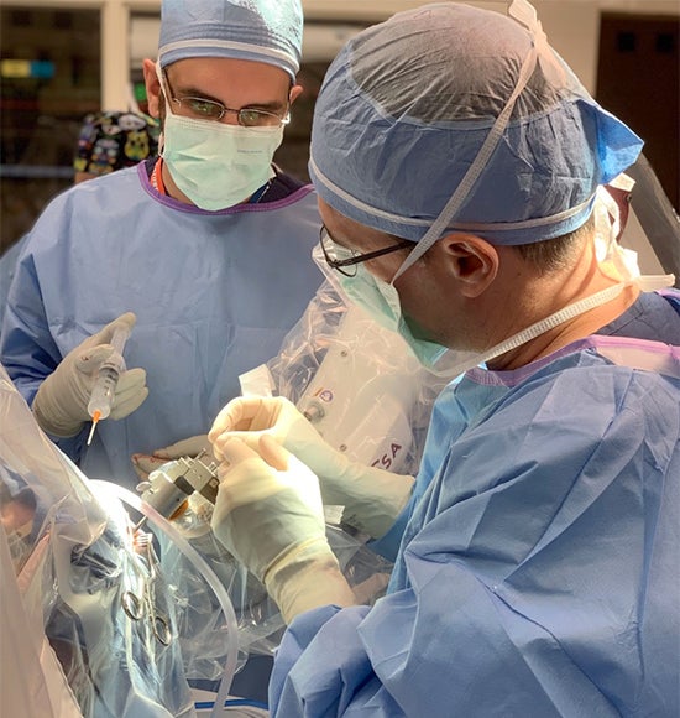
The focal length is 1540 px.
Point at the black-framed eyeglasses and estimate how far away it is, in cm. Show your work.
Pixel: (221, 110)
Endpoints: (170, 98), (287, 123)
Span in the image = √((287 - 170)² + (123 - 98)²) = 120 px
Actual span ≈ 13.1 cm
Distance from the camera = focal length × actual span / span in the image = 1540 × 13.1 / 120 = 168.1 cm
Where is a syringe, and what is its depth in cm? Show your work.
Pixel: (108, 380)
Endpoints: (88, 445), (124, 327)
Span in the image = √((124 - 88)² + (445 - 327)²) = 123 px
Actual span ≈ 12.7 cm
Distance from the camera = focal length × actual span / span in the image = 1540 × 12.7 / 123 = 159.0 cm
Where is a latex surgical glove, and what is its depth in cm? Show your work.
Pixel: (322, 458)
Endpoints: (228, 404), (398, 513)
Span in the image = √((398 - 228)² + (513 - 404)²) = 202 px
Actual span ≈ 20.2 cm
Distance from the camera = focal length × actual span / span in the image = 1540 × 20.2 / 202 = 154.0 cm
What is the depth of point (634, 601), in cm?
113.6
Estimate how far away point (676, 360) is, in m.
1.21
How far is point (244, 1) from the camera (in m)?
1.65
